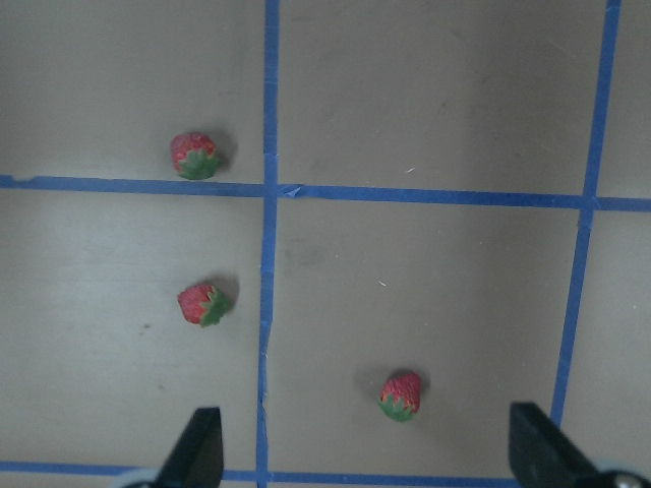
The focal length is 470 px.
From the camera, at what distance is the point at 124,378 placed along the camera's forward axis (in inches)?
14.81

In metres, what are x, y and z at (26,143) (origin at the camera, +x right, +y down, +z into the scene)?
(-0.216, -0.073, 0.340)

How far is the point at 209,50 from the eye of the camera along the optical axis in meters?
0.329

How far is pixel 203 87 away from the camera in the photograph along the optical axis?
1.096 feet

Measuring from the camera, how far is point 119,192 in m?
0.348

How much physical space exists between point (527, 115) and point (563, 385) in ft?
0.710

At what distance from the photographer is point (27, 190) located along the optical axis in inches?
13.62

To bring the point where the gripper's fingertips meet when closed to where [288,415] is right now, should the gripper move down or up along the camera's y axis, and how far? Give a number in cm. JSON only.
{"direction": "down", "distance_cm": 8.0}

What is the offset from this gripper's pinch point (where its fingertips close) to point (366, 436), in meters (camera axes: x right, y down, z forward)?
(0.021, 0.100, 0.228)

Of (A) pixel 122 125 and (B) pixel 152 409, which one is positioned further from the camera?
(B) pixel 152 409

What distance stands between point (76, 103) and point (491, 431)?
1.337ft

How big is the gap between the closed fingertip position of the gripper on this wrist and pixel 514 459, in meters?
0.048

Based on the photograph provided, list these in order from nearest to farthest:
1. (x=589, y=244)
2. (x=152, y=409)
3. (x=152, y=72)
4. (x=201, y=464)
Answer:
1. (x=201, y=464)
2. (x=152, y=72)
3. (x=589, y=244)
4. (x=152, y=409)

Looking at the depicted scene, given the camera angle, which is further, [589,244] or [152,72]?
[589,244]

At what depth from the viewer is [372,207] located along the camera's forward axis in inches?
13.83

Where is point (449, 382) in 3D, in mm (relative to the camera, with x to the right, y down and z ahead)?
(98, 110, 380)

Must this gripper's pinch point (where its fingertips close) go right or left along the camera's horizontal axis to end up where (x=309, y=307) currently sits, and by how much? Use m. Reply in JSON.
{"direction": "left", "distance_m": 0.026}

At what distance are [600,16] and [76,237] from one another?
40.9 cm

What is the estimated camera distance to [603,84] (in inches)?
13.20

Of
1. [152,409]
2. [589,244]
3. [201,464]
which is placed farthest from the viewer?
[152,409]

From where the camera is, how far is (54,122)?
0.337m

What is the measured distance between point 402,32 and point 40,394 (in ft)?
1.290

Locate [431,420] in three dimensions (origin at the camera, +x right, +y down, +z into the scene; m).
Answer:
(0.086, 0.143, 0.386)

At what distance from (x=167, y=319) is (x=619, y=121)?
1.207 feet

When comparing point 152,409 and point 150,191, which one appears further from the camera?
point 152,409

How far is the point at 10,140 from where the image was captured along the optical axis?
0.339 meters

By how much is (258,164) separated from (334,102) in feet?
0.230
